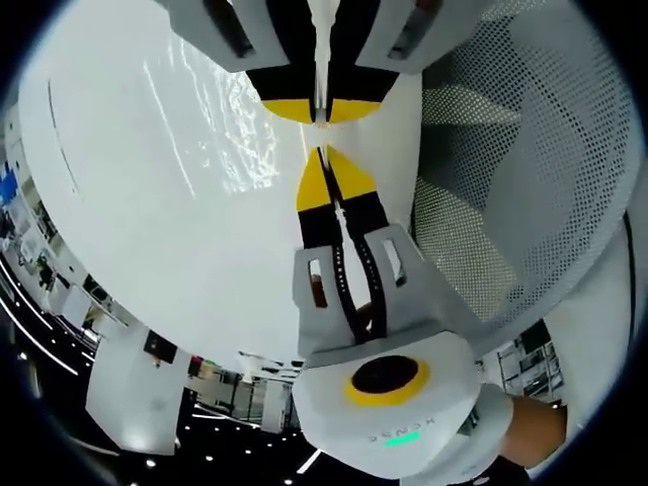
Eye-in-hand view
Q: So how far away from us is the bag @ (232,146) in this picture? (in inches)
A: 7.0 inches
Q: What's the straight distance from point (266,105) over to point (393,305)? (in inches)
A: 4.7 inches
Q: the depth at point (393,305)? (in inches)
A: 4.1 inches
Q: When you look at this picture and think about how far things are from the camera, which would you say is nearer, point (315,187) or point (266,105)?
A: point (266,105)
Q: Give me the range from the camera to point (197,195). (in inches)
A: 8.5 inches
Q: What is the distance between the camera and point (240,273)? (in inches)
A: 12.2 inches
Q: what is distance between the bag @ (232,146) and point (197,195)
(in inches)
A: 3.2 inches
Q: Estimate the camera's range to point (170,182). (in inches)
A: 8.1 inches
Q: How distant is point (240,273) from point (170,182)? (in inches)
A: 6.8 inches
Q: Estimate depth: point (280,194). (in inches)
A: 8.3 inches
